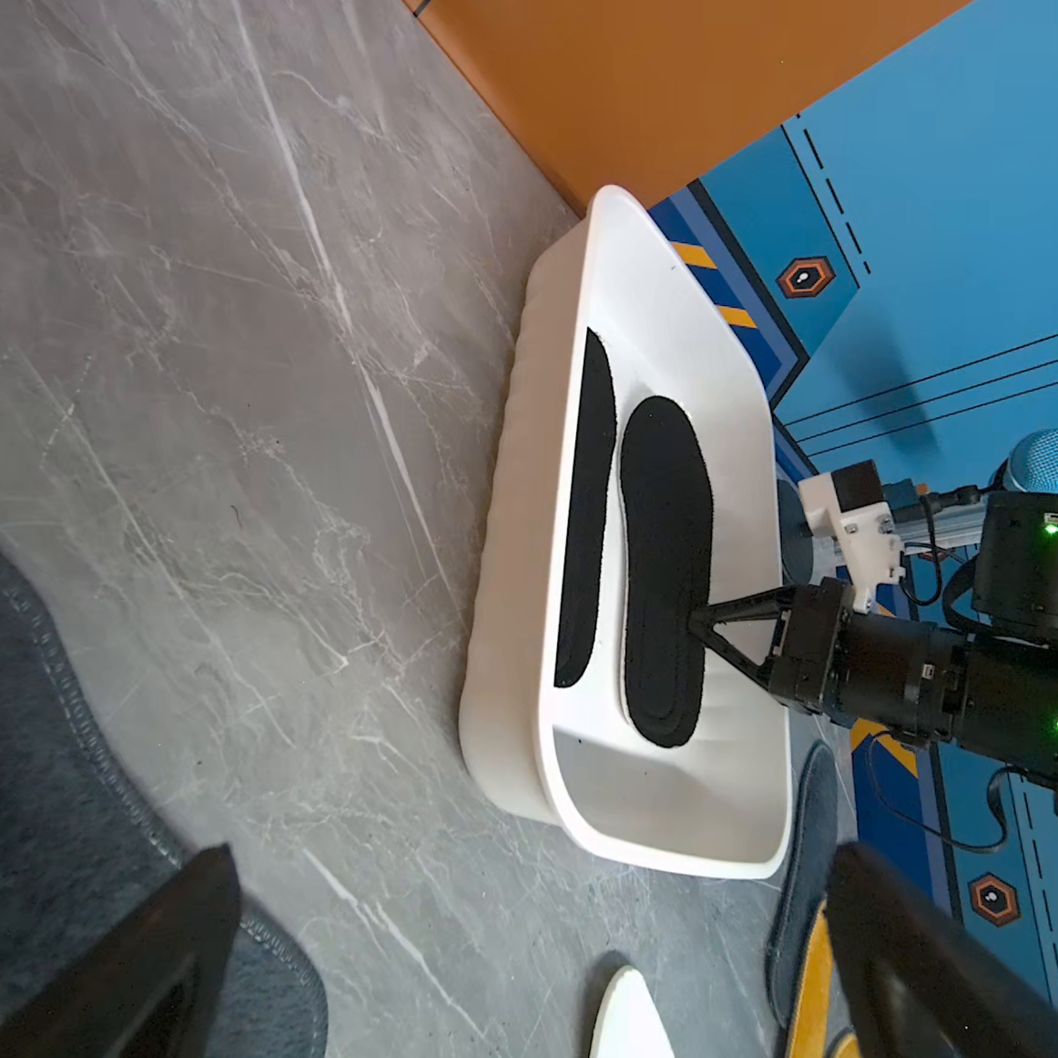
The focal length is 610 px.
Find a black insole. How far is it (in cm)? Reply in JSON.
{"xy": [663, 475], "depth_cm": 45.9}
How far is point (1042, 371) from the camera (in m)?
0.584
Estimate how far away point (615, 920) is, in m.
0.347
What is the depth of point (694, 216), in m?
0.496
